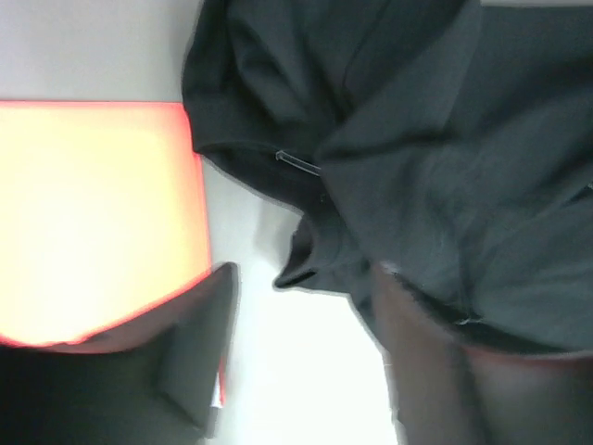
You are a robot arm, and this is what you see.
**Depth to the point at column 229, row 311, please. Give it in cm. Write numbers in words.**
Thirteen centimetres.

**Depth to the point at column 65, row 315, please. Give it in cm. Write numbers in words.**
Twenty-six centimetres.

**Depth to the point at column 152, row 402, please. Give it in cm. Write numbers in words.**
Seven centimetres.

